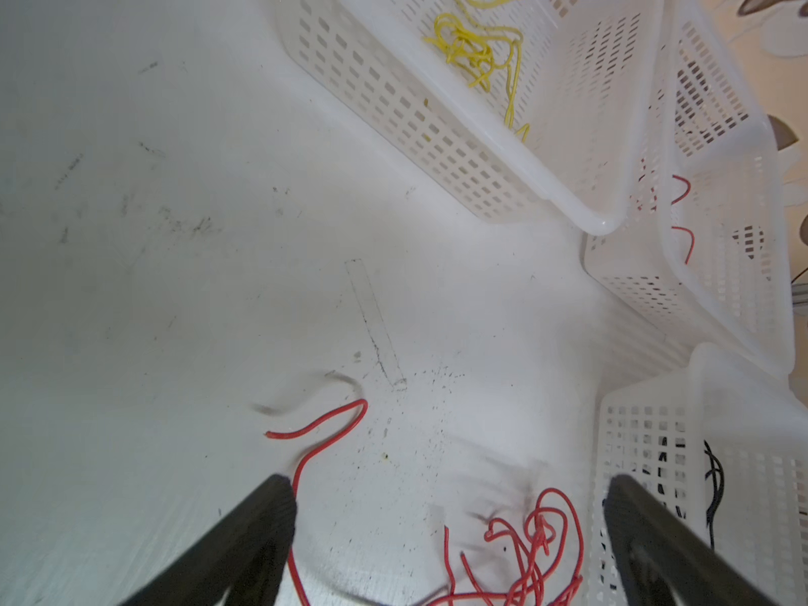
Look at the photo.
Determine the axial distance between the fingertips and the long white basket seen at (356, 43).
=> 15.2 cm.
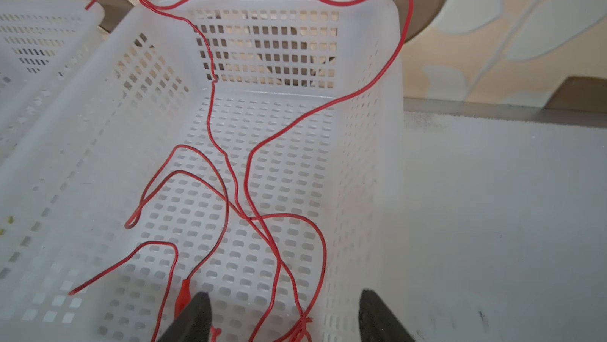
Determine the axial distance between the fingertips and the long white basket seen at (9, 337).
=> 4.3 cm.
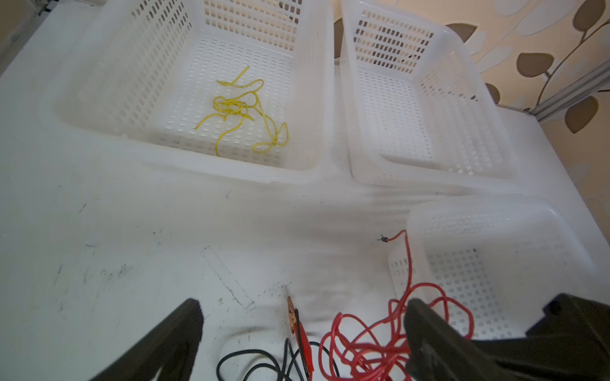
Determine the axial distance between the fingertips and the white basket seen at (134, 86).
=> 23.0 cm.
